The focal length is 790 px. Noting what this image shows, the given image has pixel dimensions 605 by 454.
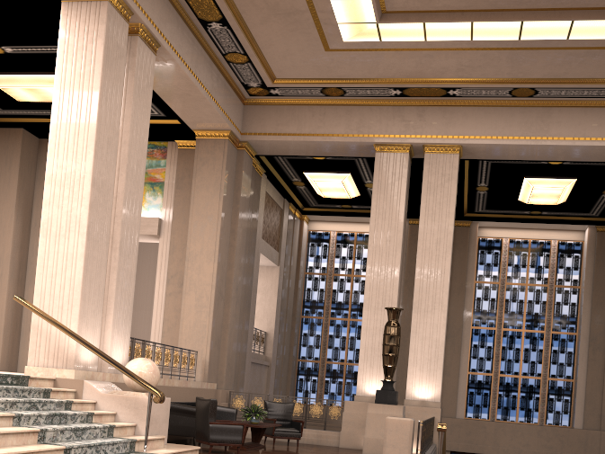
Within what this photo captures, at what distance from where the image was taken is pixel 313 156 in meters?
18.3

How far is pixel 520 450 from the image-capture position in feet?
69.2

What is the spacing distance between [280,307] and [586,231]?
8.93 m

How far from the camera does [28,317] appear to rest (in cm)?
1785

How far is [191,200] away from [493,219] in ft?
32.0

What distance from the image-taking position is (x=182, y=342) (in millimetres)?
16281

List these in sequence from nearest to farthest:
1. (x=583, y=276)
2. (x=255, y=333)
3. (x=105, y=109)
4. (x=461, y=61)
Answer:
(x=105, y=109)
(x=461, y=61)
(x=255, y=333)
(x=583, y=276)

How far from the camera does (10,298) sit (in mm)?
17436

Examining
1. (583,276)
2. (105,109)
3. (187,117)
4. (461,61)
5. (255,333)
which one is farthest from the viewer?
(583,276)

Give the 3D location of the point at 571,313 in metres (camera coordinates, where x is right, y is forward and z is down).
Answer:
(7.69, 22.63, 2.45)

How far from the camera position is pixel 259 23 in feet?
47.4

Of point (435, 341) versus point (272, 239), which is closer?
point (435, 341)

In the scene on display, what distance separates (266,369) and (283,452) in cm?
819

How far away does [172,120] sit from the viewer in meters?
17.2

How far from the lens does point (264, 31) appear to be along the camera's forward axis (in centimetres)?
1470

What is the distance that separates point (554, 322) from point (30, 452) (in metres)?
18.4

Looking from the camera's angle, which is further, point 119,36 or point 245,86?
point 245,86

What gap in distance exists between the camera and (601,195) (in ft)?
65.6

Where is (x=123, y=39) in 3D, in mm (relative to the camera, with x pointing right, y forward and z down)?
(-2582, 12044, -2663)

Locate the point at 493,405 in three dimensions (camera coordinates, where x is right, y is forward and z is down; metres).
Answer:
(5.55, 22.43, 5.12)

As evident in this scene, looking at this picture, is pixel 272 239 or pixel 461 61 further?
pixel 272 239

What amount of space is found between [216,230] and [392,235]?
3656mm

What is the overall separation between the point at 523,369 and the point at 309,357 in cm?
629
